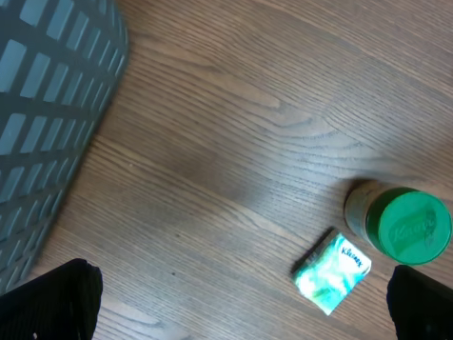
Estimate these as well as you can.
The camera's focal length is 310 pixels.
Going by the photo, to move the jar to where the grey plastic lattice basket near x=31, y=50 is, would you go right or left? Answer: left
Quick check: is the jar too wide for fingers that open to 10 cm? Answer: no
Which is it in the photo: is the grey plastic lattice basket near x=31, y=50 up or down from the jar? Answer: up
